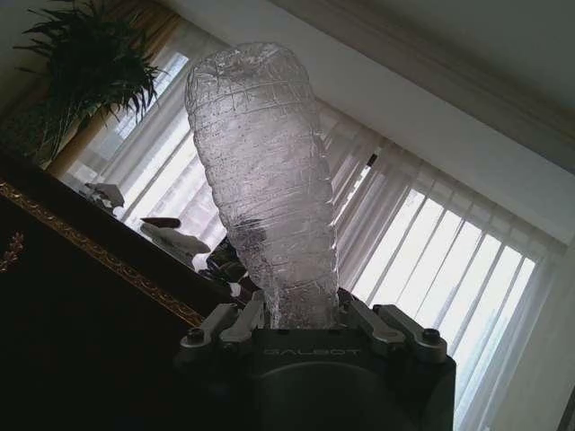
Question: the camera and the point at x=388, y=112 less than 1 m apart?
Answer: No.

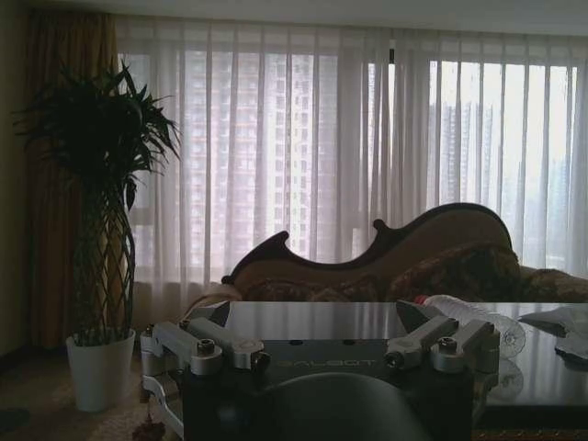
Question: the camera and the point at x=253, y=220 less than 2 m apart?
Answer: No.

